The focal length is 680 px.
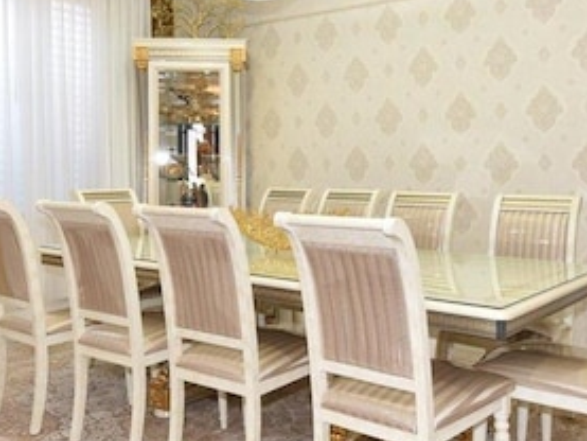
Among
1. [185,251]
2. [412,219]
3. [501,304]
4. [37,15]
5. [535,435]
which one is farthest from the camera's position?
[37,15]

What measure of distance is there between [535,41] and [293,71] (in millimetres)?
1885

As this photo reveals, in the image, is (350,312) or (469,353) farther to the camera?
(469,353)

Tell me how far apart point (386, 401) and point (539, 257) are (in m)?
1.37

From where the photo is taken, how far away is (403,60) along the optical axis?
4468 mm

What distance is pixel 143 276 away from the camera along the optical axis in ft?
11.3

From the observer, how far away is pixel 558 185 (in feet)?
12.7

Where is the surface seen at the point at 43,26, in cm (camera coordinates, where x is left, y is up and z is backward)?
(171, 134, -471)

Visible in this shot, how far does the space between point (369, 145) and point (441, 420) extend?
294 cm

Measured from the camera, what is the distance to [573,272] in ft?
8.25

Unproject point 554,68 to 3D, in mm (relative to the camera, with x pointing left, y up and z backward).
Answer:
(-1512, 878, -3815)

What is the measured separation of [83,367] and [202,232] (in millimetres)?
1052

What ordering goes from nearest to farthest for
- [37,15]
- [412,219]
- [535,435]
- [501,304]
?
[501,304], [535,435], [412,219], [37,15]

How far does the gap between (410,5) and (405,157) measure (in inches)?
40.0

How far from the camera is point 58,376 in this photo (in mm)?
3987

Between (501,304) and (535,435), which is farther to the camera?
(535,435)

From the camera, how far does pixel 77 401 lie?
303 cm

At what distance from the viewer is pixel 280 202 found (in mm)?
4242

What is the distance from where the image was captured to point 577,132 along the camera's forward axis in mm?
3760

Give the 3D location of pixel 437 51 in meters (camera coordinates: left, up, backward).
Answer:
(-0.94, 1.09, -4.29)

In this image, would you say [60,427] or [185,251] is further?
[60,427]

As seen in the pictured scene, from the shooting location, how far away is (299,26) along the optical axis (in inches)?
198

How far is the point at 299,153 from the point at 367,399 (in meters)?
3.23
